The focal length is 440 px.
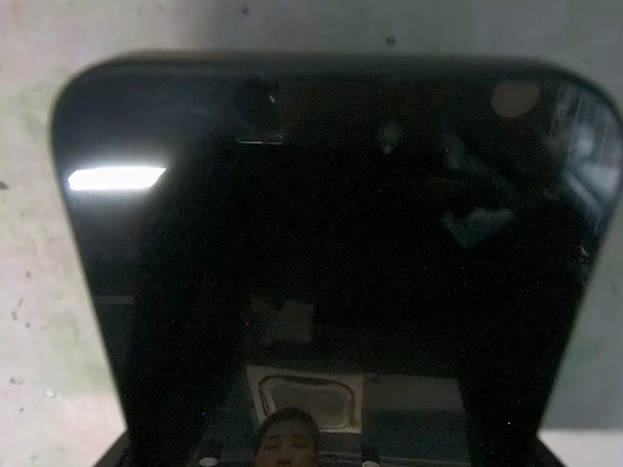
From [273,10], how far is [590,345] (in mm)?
89

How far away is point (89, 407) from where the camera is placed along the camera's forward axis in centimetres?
11.4

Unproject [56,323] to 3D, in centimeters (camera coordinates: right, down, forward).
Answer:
(-5.8, 1.9, 10.4)

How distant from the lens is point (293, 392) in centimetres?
7.2

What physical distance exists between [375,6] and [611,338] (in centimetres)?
7.9

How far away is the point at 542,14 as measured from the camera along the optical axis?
68mm

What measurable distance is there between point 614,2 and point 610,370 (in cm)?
7.0

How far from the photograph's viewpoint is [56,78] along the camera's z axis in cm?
8.0

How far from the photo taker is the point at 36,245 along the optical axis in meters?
0.096

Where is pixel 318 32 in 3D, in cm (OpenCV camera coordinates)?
(0.1, -3.2, 7.2)

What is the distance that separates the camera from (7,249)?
0.318 ft

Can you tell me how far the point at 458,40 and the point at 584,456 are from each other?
0.094 meters

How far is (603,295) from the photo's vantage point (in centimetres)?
8.8

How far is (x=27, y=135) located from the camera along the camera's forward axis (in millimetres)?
85

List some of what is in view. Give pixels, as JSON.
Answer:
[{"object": "black phone", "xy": [338, 219]}]

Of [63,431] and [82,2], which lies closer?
[82,2]

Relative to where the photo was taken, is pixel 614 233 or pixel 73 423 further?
pixel 73 423

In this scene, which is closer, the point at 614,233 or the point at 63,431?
the point at 614,233
